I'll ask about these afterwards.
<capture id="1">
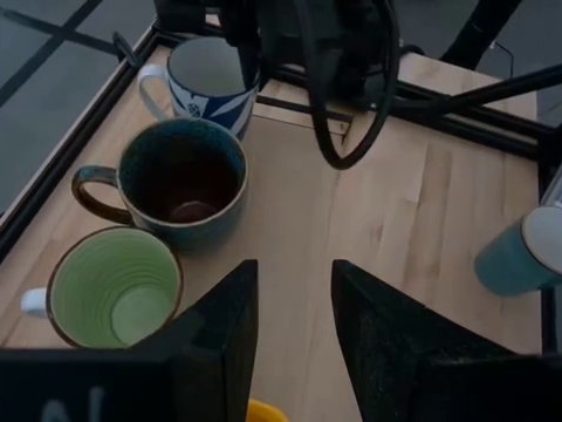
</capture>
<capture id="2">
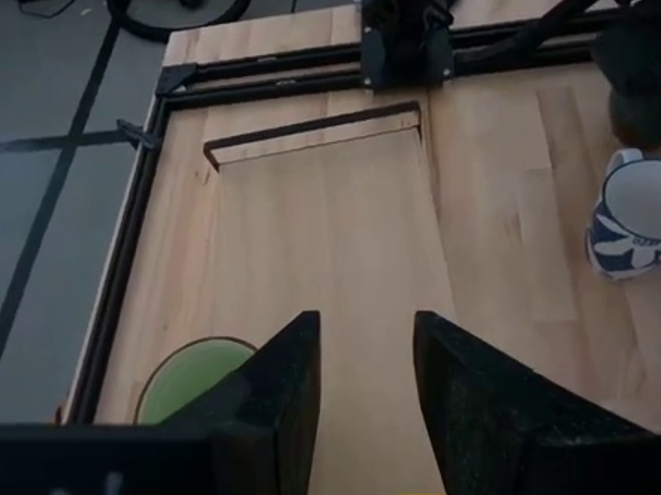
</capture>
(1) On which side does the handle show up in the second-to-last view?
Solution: left
